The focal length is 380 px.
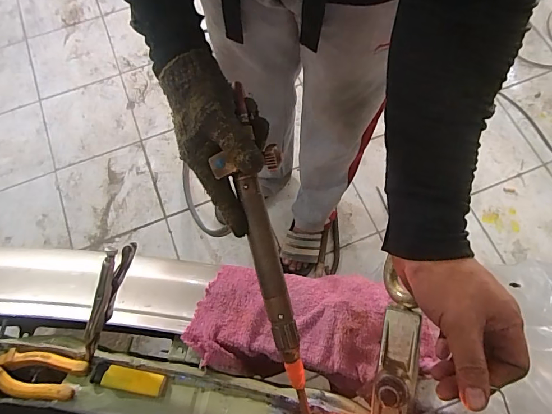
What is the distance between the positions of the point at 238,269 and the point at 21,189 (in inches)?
46.67

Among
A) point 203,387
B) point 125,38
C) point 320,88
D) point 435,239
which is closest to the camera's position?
point 435,239

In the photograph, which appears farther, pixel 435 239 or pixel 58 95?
pixel 58 95

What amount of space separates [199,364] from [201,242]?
2.614 ft

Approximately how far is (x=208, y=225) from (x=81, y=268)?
693 millimetres

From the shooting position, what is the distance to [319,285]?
0.547 metres

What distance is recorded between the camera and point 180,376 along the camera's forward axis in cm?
44.1

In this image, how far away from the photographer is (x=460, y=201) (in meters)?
0.311

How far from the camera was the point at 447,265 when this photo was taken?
29.9 cm

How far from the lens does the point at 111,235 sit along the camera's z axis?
49.86 inches

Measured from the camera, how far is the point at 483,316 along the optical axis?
0.965 feet

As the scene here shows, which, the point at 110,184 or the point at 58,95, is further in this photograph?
the point at 58,95

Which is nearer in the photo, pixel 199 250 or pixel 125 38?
pixel 199 250

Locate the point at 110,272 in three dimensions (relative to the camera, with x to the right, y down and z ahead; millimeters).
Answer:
(-172, 68, 396)

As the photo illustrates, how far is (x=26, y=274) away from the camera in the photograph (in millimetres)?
528

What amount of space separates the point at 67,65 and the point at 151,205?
74.7 cm

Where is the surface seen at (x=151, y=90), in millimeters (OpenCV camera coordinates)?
(-471, -441, 1435)

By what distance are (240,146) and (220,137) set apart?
2.0 cm

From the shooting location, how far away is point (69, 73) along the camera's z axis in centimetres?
151.7

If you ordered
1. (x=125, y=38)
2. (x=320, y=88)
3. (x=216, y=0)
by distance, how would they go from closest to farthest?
(x=216, y=0), (x=320, y=88), (x=125, y=38)

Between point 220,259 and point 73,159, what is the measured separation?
0.676m

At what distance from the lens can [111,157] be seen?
1355 millimetres

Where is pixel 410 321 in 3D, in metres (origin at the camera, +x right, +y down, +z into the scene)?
(0.136, 0.116, 0.386)
